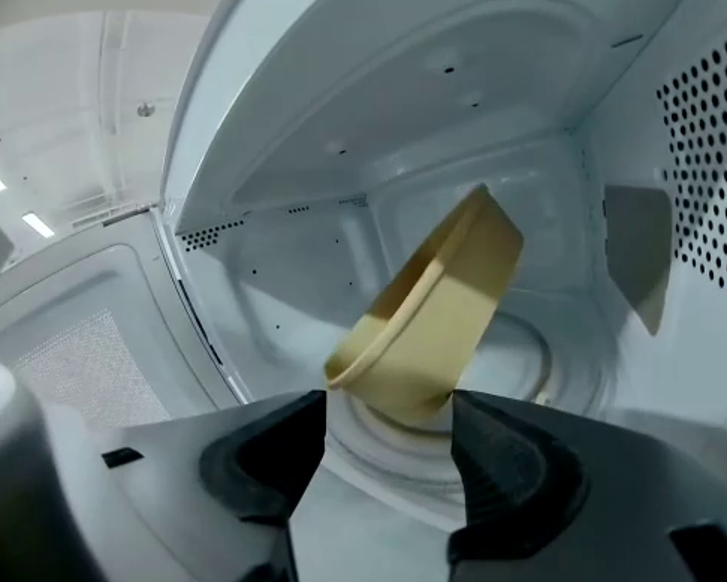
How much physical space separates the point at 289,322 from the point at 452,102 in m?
0.26

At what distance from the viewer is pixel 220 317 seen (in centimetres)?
19.2

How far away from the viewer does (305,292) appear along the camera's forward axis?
0.890ft

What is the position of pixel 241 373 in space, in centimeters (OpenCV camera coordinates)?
(-12.1, 8.1, 20.8)

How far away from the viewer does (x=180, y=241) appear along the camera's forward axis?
0.16 meters

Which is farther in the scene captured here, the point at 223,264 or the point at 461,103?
the point at 223,264

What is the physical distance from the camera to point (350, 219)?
0.34 m

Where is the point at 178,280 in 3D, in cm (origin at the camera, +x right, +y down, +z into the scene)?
(-15.7, -0.7, 16.7)

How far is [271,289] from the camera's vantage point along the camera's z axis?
0.23 meters

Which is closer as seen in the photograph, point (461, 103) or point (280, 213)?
point (461, 103)

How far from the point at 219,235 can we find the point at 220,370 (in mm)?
124

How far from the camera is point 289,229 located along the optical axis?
0.838 ft

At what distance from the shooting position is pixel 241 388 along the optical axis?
20.7cm

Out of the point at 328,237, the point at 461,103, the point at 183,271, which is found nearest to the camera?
the point at 461,103

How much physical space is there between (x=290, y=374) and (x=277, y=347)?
0.04 m

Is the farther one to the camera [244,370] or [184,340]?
[244,370]

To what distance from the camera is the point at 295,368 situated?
0.806 feet

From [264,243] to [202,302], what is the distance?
0.281 ft

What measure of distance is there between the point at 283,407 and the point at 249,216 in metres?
0.20

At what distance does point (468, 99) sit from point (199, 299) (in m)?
0.27

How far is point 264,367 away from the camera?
22.3cm

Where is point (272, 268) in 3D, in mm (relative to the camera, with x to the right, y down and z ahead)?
(-97, -23, 236)

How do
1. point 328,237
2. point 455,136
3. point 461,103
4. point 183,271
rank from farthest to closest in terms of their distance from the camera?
point 328,237 → point 455,136 → point 183,271 → point 461,103
